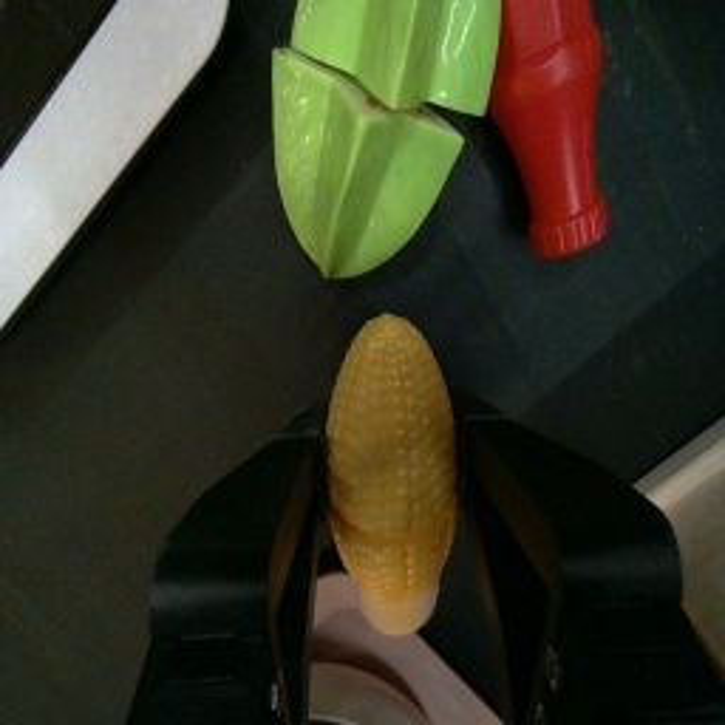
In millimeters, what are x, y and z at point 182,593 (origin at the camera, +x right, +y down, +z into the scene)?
(-29, 28, 70)

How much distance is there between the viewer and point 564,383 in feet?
0.526

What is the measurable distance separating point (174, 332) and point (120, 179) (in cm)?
4.9

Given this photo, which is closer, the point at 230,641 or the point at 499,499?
the point at 230,641

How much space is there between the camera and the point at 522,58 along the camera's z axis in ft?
0.370

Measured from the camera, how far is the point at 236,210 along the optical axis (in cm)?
14.9

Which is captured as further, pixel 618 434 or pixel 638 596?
pixel 618 434

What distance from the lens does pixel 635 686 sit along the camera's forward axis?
0.064 m

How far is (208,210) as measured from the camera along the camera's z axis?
0.149 m

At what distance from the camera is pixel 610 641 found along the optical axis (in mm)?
68

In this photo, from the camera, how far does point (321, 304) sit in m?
0.156

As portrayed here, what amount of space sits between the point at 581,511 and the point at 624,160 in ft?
0.339

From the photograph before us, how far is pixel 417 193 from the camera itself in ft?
0.393

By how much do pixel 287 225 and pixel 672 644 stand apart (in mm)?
128

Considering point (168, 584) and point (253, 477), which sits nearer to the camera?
point (168, 584)

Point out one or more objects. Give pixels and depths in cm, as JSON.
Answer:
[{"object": "red toy bottle", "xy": [556, 117], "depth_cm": 11.7}, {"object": "corn", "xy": [392, 400], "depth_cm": 11.5}]

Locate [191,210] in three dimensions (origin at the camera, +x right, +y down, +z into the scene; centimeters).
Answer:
(-5.9, -3.8, 14.9)

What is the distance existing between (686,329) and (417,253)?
0.096m
